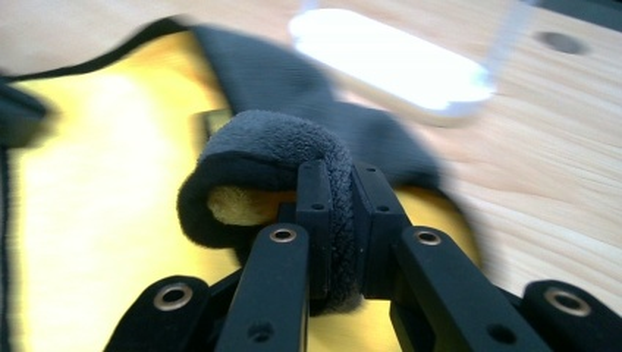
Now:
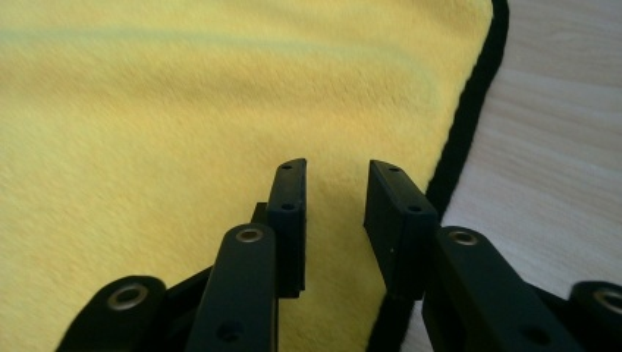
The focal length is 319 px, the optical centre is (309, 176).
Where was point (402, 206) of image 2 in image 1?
on the gripper
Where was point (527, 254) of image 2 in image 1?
out of view
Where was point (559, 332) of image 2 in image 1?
on the gripper
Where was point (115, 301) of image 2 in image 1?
on the gripper
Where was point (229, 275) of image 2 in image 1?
on the gripper
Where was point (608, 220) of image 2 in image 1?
out of view
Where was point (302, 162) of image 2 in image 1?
on the gripper
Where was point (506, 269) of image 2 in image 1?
on the gripper
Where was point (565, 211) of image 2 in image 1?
out of view
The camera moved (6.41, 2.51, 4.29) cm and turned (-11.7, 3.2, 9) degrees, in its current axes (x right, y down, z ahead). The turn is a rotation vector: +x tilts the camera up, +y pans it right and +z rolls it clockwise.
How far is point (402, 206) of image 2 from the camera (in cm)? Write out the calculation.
Match in image 1: it moves with the camera, so can't triangulate
Estimated depth ≈ 7.7 cm
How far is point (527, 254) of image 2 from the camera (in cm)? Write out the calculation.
Match in image 1: out of view, so can't triangulate
Estimated depth ≈ 11.2 cm
